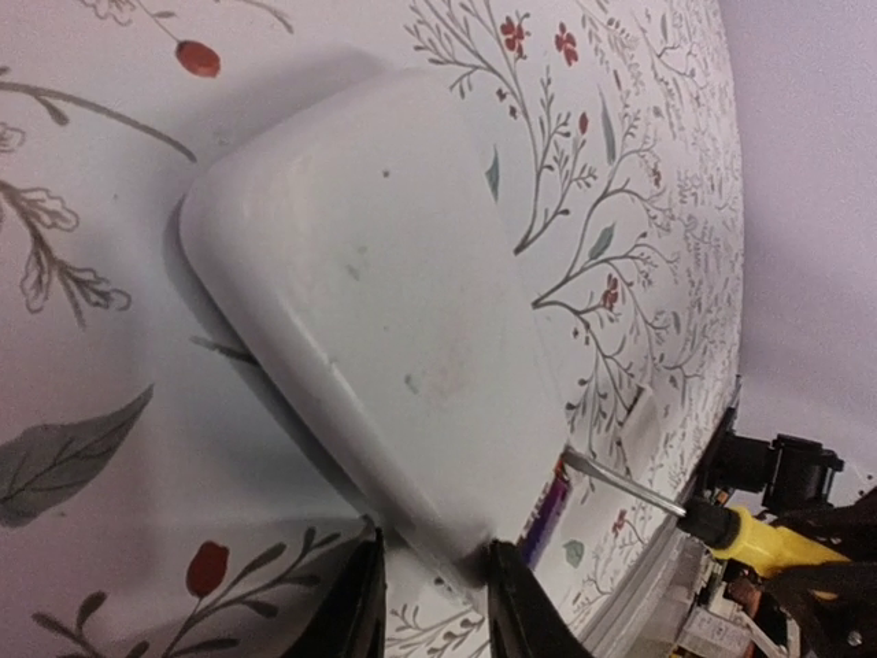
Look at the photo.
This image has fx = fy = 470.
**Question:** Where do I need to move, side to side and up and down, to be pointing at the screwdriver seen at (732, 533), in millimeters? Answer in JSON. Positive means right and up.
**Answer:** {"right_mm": 94, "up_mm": -24}

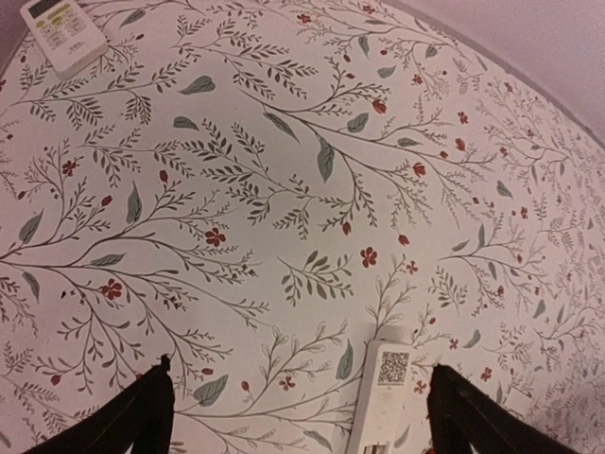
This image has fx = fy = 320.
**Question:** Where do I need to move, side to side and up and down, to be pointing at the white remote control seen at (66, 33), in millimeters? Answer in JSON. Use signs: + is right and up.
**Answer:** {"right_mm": -223, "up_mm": 158}

